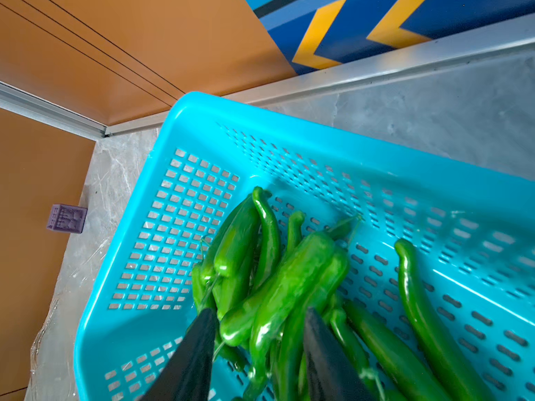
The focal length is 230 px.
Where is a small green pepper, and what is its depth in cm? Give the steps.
Pixel: (409, 374)
Endpoints: (381, 365), (405, 344)
Apparent span = √((405 - 381)² + (365 - 344)²) = 32 px
Real span ≈ 1.9 cm
Distance from the camera = focal length × real span / apparent span = 230 × 1.9 / 32 = 13.7 cm
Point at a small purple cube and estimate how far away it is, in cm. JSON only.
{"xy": [68, 216], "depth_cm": 53.2}
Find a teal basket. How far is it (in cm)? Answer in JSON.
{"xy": [504, 233], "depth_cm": 8.4}
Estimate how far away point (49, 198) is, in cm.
58.4
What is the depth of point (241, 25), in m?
0.241
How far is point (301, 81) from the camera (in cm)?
27.1
